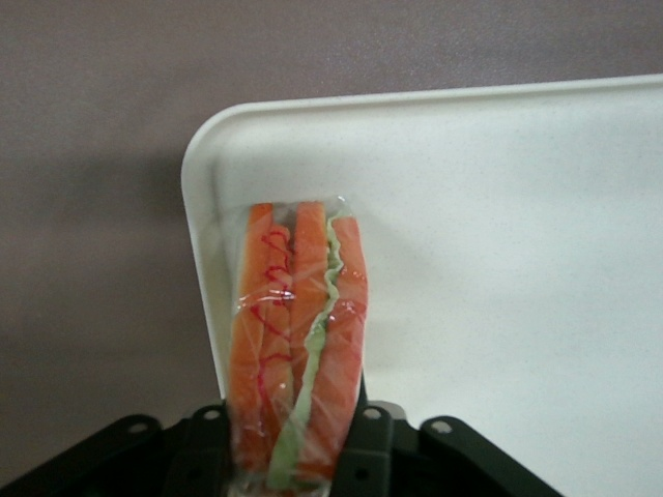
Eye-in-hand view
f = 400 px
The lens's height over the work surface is 18.9 cm.
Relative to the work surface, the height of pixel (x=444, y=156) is 0.0 cm.
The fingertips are 4.9 cm off the work surface.
